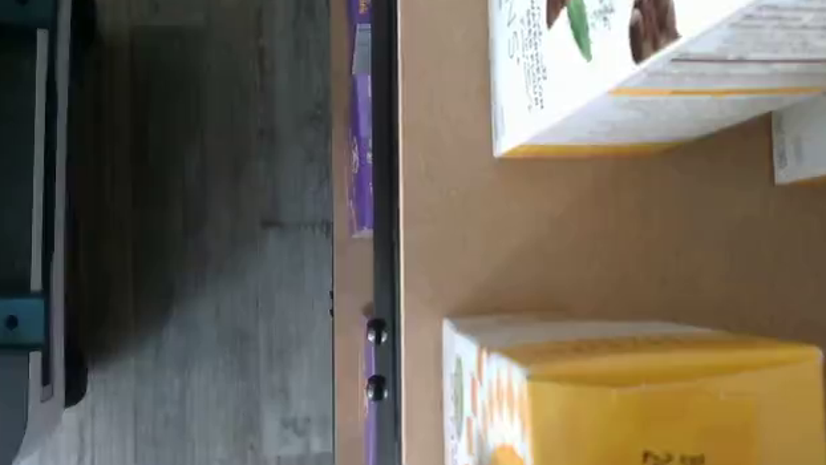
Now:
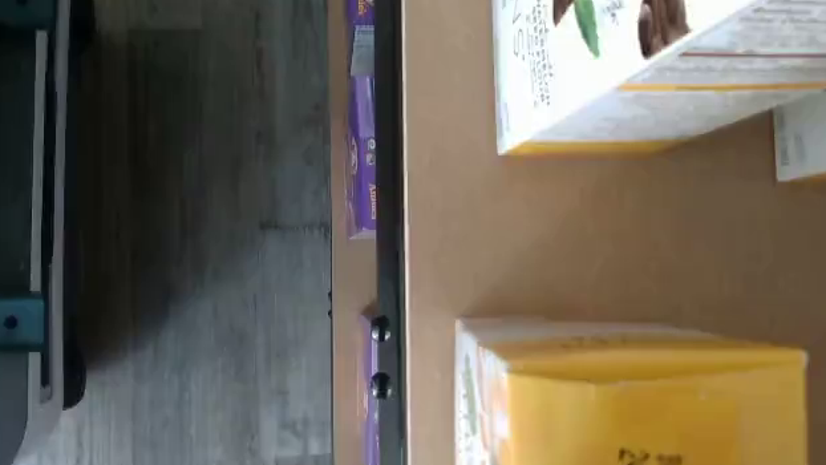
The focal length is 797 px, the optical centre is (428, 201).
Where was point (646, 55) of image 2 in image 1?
[636, 60]
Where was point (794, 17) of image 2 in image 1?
[785, 24]
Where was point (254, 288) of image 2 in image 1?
[255, 287]
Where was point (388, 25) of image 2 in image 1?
[384, 26]
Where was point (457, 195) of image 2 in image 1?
[453, 198]
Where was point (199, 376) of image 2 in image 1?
[201, 375]
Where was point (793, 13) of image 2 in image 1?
[784, 20]
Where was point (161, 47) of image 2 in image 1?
[163, 45]
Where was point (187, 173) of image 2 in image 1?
[189, 172]
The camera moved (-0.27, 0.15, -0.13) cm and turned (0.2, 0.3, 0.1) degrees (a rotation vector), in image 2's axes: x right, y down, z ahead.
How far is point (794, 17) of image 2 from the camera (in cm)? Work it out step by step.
Match in image 1: (785, 24)
Lens distortion: small
Without the rotation = (785, 24) rotated by (-0.2, -0.3, -0.1) degrees = (779, 27)
Parallax in x = 779 - 794 = -15 px
Pixels from centre = 779 - 428 = 351 px
Depth = (focal length * move right - pixels from centre * move ahead) / parallax = (797 * (-0.27) - 351 * (-0.13)) / (-15) = (-215.19 - (-45.63)) / (-15) = -169.56 / (-15) = 11.3 cm
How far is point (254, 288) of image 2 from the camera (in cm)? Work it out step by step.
Match in image 1: (255, 287)
Lens distortion: small
Without the rotation = (255, 287) rotated by (-0.2, -0.3, -0.1) degrees = (251, 290)
Parallax in x = 251 - 254 = -3 px, too small to triangulate
Estimated depth: about 94.4 cm
